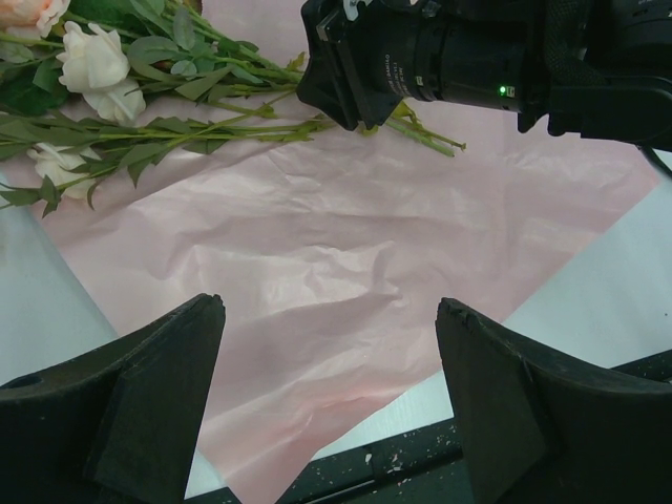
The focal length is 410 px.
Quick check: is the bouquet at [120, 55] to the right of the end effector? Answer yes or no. No.
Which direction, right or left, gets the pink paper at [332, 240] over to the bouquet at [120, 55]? Left.
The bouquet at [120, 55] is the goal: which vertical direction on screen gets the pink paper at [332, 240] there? Up.
